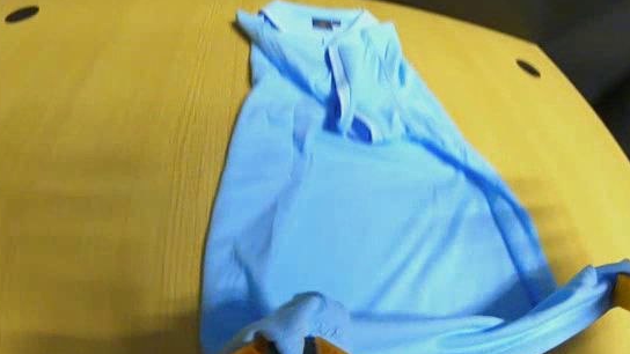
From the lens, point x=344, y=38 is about 0.441 meters away.
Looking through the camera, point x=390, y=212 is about 0.277 meters away.
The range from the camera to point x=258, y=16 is 0.435 meters.
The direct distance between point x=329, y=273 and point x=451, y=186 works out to 0.148 meters.
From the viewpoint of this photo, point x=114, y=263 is 0.204 meters away.
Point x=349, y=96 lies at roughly 0.328 meters from the camera.
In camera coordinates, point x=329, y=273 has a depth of 0.232 meters.
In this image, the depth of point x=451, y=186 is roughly 0.310 meters.
